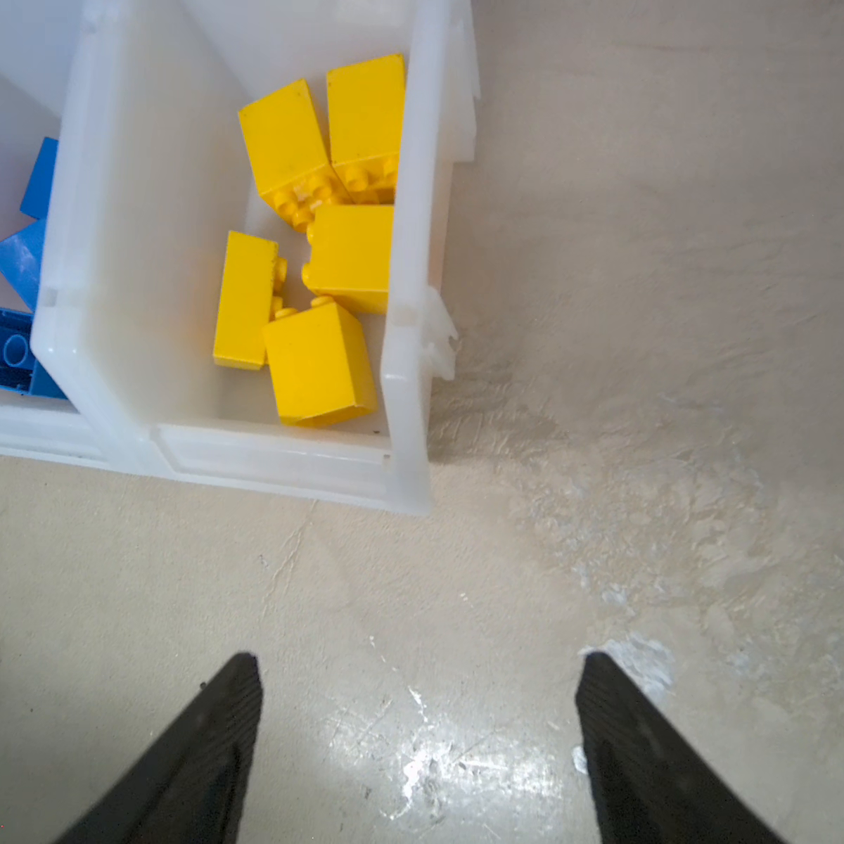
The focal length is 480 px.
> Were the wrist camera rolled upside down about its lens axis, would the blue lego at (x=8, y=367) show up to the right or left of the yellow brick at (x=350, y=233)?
right
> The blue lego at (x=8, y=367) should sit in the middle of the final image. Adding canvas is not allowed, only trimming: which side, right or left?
right
